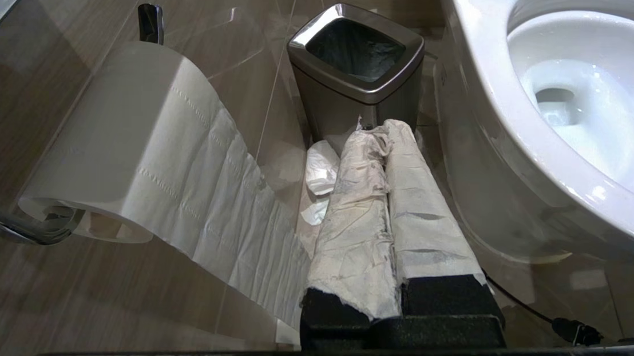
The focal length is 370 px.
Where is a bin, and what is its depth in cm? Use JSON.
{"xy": [356, 54], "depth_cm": 76.5}
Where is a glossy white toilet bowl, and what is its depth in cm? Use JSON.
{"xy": [572, 80], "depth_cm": 61.4}
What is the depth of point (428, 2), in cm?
104.9
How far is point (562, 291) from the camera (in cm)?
67.7
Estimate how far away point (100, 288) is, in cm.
27.3
